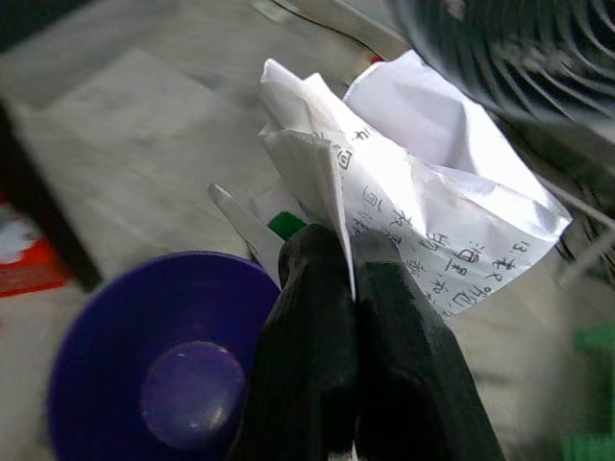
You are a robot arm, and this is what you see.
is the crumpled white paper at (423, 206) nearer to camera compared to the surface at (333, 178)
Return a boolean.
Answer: false
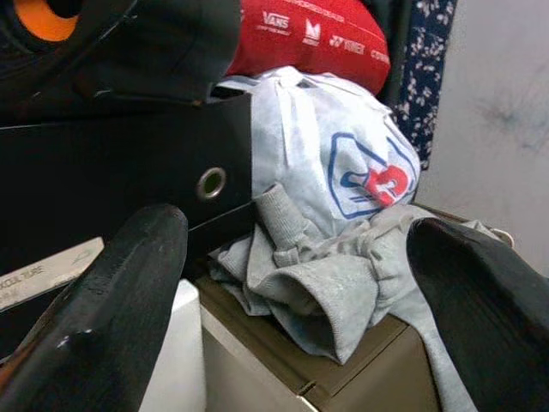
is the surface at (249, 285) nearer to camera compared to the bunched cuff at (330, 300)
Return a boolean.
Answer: false
